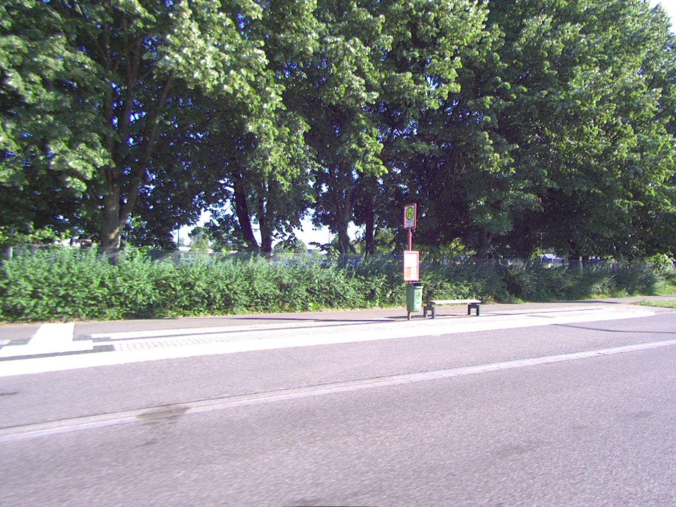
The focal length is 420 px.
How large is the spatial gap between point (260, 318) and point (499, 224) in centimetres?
963

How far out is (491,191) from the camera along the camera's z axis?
50.2ft

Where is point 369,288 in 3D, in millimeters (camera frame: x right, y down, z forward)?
(1121, 1207, 14880)

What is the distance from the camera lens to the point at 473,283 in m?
16.8

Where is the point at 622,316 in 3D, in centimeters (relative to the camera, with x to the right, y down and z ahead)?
(921, 196, 1350)

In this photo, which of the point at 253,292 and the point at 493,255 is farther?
the point at 493,255

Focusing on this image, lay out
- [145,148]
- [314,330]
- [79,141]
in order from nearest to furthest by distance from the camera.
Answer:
[314,330] < [79,141] < [145,148]

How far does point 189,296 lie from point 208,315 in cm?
100

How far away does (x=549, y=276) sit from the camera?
65.2 ft

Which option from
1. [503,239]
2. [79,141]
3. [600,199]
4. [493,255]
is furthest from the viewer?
[503,239]

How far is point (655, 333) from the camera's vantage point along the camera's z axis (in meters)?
10.4

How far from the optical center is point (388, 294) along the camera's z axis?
48.2 feet

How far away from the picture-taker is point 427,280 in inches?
605

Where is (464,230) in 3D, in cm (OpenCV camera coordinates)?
(643, -113, 2123)

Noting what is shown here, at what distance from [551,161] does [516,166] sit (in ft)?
4.94

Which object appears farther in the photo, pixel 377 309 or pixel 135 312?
pixel 377 309

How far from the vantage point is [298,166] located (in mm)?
12884

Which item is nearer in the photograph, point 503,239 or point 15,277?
point 15,277

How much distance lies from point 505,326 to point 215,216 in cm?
2069

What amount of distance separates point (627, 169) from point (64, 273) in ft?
60.6

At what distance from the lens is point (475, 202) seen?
49.6 ft

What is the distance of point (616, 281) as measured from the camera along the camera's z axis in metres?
23.4

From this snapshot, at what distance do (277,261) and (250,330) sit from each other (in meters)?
5.11
